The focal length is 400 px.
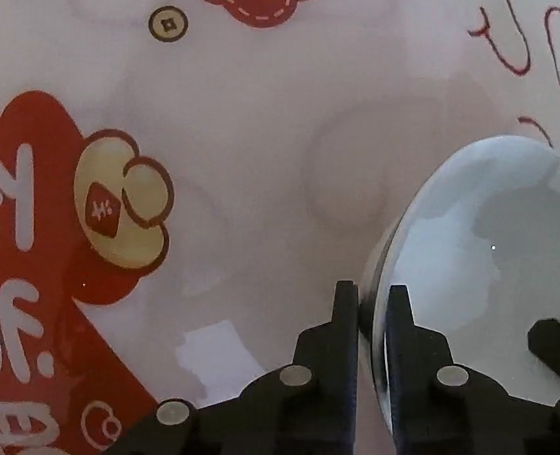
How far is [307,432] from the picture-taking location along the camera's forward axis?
73mm

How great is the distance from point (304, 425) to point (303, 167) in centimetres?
10.7

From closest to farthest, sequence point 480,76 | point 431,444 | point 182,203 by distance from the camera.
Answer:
point 431,444
point 182,203
point 480,76

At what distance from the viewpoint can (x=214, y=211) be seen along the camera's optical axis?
153 mm

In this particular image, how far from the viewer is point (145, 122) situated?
143 mm

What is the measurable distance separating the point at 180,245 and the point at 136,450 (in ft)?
0.295

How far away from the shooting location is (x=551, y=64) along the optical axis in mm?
212

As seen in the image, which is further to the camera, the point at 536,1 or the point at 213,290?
the point at 536,1

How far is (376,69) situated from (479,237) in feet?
0.283

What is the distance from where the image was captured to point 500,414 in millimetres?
63

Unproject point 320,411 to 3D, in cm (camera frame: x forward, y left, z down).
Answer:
(7.8, -0.7, 3.7)

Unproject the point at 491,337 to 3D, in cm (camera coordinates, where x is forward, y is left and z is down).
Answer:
(15.5, -8.7, 4.9)

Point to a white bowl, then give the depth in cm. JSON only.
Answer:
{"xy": [525, 260], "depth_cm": 15.0}

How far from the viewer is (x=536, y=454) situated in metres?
0.060

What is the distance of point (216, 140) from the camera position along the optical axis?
0.151 metres

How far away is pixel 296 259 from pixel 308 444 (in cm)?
9.5

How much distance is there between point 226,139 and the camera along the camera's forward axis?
0.153 meters

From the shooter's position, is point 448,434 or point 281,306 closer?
point 448,434
